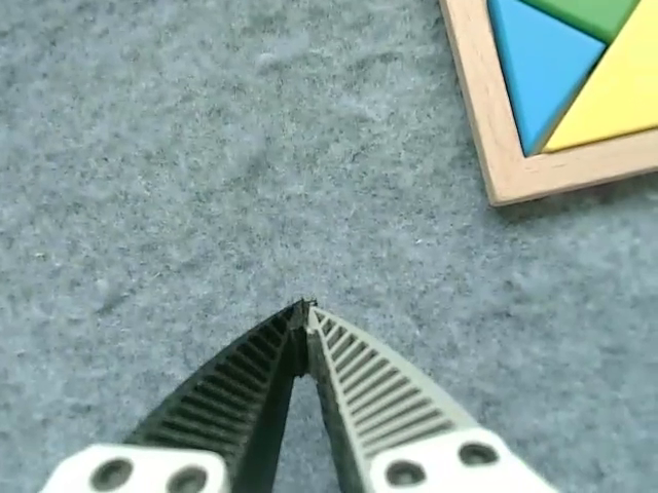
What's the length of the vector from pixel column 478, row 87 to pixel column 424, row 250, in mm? about 46 millimeters
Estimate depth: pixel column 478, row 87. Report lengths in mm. about 125 millimeters
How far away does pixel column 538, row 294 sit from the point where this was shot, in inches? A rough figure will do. about 5 inches
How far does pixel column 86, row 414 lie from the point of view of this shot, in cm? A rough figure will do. about 15 centimeters
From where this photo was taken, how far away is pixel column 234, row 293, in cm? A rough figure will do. about 14 centimeters
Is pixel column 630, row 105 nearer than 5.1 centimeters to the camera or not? no
